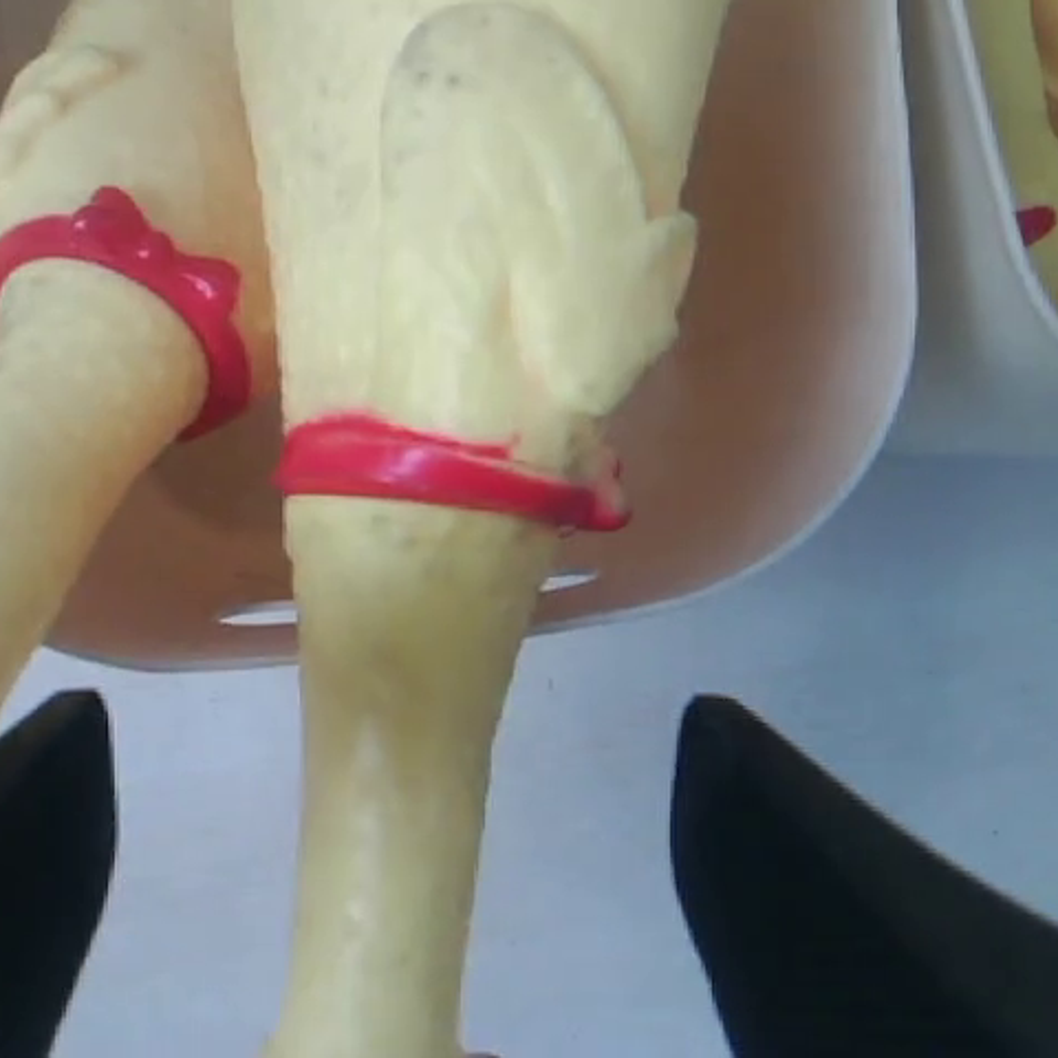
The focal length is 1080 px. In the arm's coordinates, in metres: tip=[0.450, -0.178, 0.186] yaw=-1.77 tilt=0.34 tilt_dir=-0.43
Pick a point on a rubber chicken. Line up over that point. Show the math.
Rubber chicken: pixel (113, 166)
Going straight down, the gripper lands at: (382, 709)
Error right in the image: about -0.043 m
Error up in the image: about 0.084 m
Image right, in the arm's axes = (cos(yaw), sin(yaw)) = (cos(-1.77), sin(-1.77)) = (-0.198, -0.980)
Image up, in the arm's axes = (-sin(yaw), cos(yaw)) = (0.980, -0.198)
Move = error right * image right + error up * image up = -0.043 * (-0.198, -0.980) + 0.084 * (0.980, -0.198) = (0.091, 0.026) m
Goal = tip + move = (0.450, -0.178) + (0.091, 0.026) = (0.541, -0.152) m
Distance to move = sqrt(0.091^2 + 0.026^2) = 0.095 m
Already lined up (within 0.02 m)? 0.095 >= 0.02, so no
